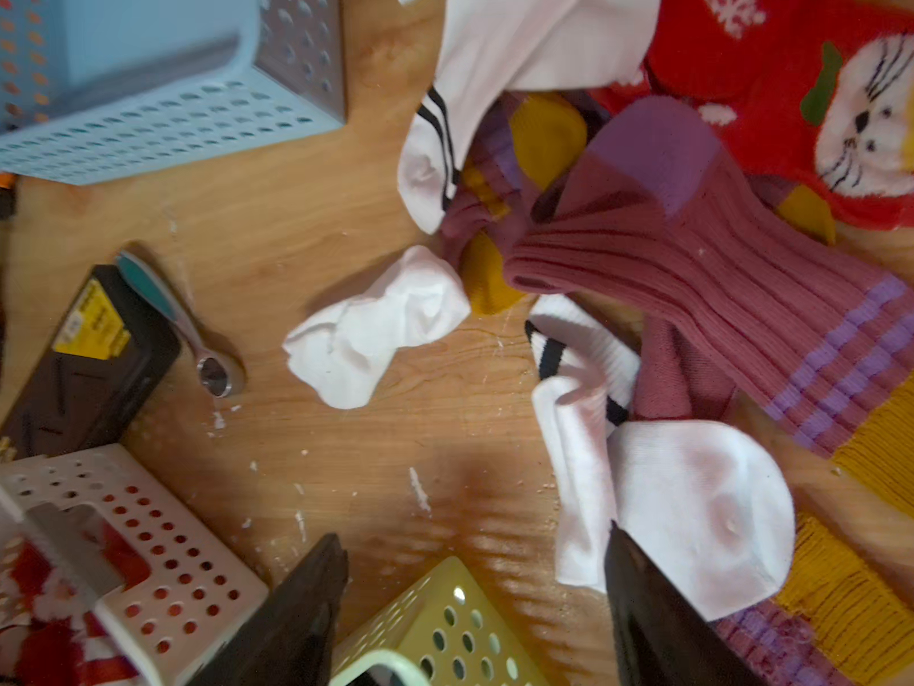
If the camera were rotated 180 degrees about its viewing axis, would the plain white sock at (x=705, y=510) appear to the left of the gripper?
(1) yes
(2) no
(1) yes
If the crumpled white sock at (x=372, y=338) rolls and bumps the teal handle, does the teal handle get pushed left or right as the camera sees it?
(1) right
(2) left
(2) left
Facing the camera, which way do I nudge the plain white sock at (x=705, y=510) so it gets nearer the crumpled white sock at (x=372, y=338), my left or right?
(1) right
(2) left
(1) right
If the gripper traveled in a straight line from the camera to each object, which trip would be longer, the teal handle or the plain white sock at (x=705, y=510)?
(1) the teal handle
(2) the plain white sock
(1) the teal handle
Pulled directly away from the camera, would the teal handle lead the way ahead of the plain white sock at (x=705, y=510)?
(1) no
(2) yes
(2) yes
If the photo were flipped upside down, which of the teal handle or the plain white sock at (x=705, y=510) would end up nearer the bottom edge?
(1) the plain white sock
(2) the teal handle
(2) the teal handle
